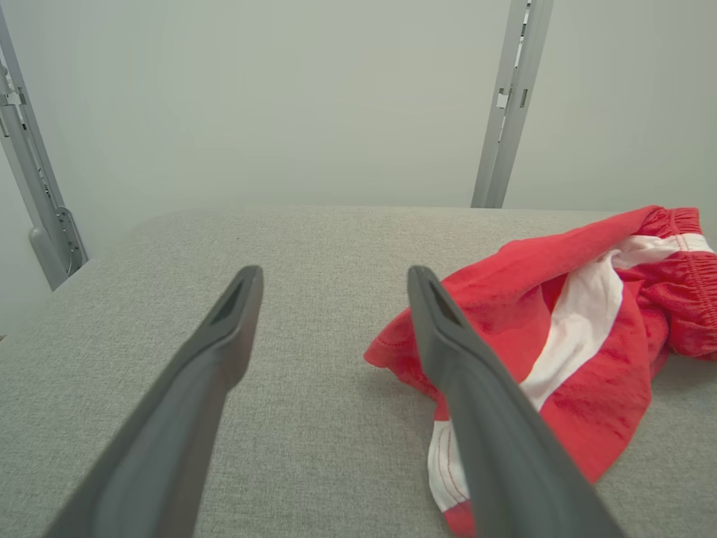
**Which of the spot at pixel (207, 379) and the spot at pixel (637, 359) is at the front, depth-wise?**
spot at pixel (207, 379)

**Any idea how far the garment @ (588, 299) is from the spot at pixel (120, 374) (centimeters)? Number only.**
32.7

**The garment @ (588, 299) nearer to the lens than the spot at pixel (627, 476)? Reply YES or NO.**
NO

